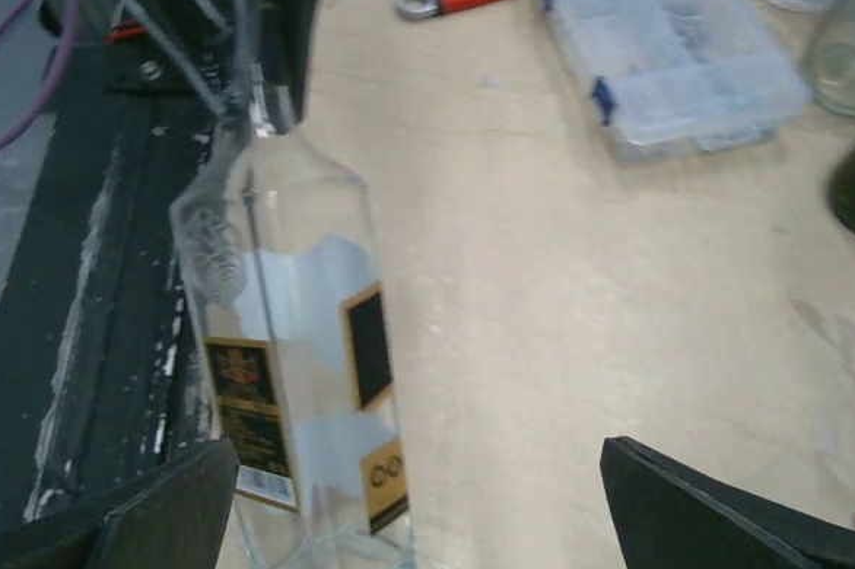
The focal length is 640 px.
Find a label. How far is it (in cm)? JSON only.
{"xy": [238, 356], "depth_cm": 24.9}
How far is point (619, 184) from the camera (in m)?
0.445
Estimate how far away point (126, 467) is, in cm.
34.7
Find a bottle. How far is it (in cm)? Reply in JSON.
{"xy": [273, 232], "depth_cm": 23.5}
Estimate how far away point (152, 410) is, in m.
0.363
